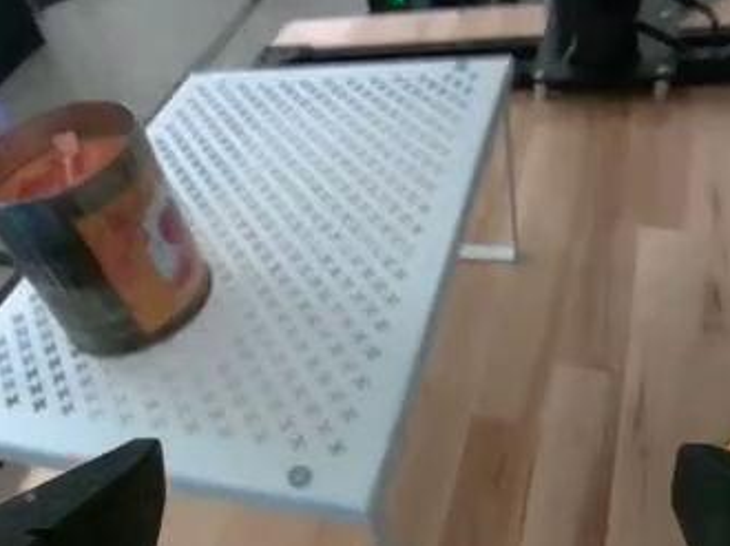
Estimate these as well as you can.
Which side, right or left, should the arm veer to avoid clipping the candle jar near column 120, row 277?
Right.
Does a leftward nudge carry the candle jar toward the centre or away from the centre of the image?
Away from the centre.
